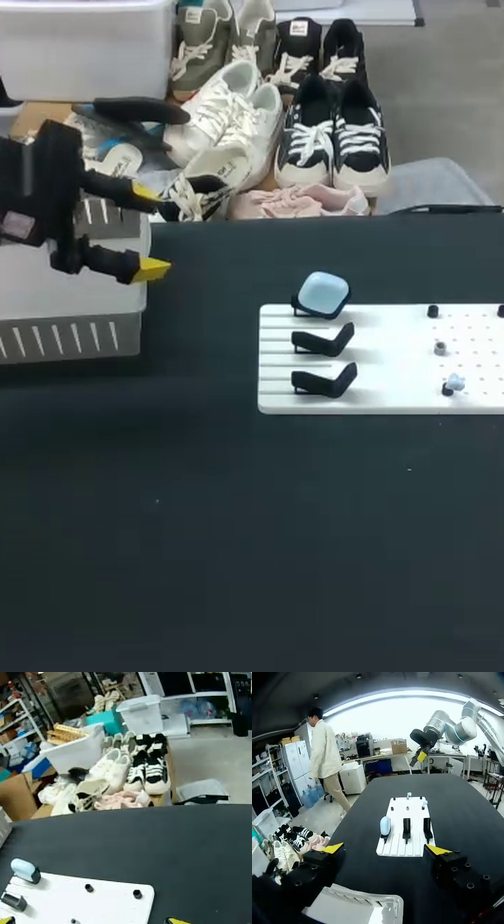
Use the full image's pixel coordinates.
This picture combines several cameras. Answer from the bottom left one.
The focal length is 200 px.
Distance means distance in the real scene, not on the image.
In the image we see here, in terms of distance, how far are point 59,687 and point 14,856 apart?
3963 millimetres

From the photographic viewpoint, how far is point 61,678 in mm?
3441

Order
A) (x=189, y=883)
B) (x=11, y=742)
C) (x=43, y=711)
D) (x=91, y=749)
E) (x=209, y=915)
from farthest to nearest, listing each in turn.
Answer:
(x=11, y=742) > (x=43, y=711) > (x=91, y=749) > (x=189, y=883) > (x=209, y=915)

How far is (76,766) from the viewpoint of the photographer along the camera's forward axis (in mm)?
1300

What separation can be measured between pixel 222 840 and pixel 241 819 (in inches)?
2.81

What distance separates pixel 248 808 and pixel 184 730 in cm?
110.0

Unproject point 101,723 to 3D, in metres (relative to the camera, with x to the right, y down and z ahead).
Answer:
(-0.151, -0.525, 1.335)

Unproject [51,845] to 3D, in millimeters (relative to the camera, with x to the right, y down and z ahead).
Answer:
(-166, 104, 418)

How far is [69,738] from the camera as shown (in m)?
1.315

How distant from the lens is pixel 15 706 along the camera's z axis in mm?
3080

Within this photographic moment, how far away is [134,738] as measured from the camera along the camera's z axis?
1213 mm

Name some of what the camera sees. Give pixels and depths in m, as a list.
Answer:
- case [25, 869]: 0.297 m
- board [96, 903]: 0.265 m

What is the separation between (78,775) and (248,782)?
4.874 feet

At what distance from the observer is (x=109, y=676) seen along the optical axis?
4453 mm

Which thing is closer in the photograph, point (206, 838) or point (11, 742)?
point (206, 838)

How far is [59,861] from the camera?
370mm

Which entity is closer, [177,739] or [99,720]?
[99,720]

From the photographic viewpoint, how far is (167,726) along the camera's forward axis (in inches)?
56.98
